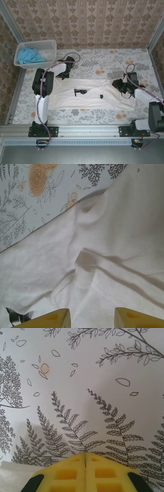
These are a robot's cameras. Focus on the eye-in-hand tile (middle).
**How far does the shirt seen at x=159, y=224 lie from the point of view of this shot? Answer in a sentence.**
As far as I can tell, the shirt seen at x=159, y=224 is 124 millimetres from the camera.

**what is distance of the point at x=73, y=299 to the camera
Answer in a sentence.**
From where the picture was taken, the point at x=73, y=299 is about 179 millimetres away.

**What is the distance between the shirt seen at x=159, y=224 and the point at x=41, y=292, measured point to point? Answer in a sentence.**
Taking depth into account, the shirt seen at x=159, y=224 and the point at x=41, y=292 are 185 millimetres apart.

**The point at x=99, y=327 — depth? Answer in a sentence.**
The point at x=99, y=327 lies at roughly 160 millimetres from the camera.

